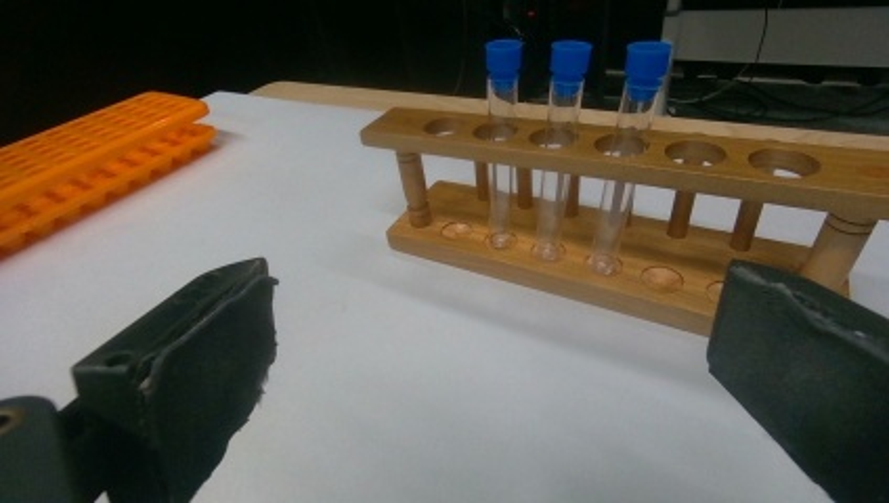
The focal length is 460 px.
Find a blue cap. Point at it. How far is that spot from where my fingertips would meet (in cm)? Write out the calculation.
Where the fingertips would meet: pixel (479, 277), depth ≈ 11.2 cm
Blue cap: pixel (646, 53), depth ≈ 17.2 cm
Ahead = object depth - fingertip depth = 17.2 - 11.2 = 6.0 cm
Right of the fingertips ≈ 6.8 cm
Down from the fingertips ≈ -8.2 cm
Straight-line distance = sqrt(ahead^2 + right^2 + down^2) = sqrt(6.0^2 + 6.8^2 + (-8.2)^2) = 12.2 cm
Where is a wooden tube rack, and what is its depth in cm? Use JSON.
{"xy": [760, 172], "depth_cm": 16.9}
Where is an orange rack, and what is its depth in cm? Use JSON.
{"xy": [76, 166], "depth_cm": 38.4}
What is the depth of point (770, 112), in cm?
161.9
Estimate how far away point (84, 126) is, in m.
0.454
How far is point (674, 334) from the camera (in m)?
0.219
